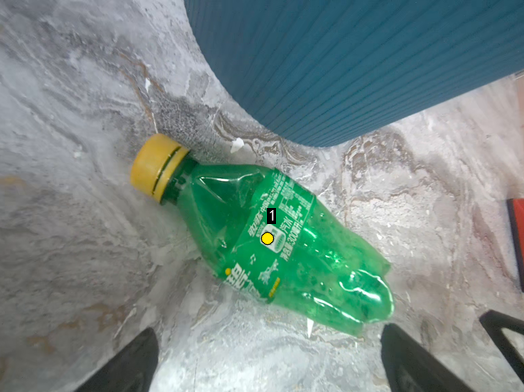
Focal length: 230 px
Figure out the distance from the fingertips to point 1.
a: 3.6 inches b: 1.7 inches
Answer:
b
